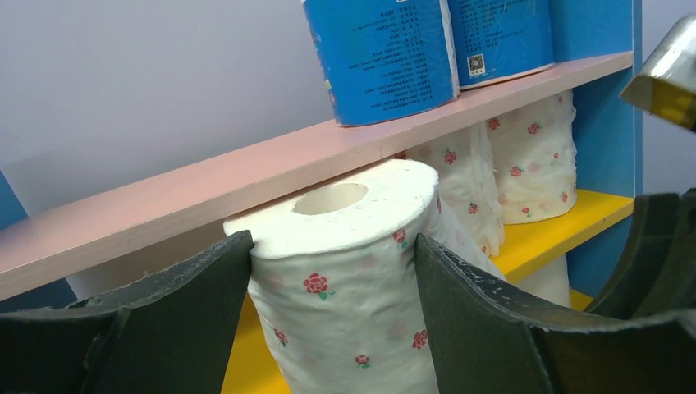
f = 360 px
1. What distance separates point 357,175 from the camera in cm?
about 20.1 cm
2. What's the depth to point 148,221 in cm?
about 16.6 cm
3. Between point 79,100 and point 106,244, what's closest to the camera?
point 106,244
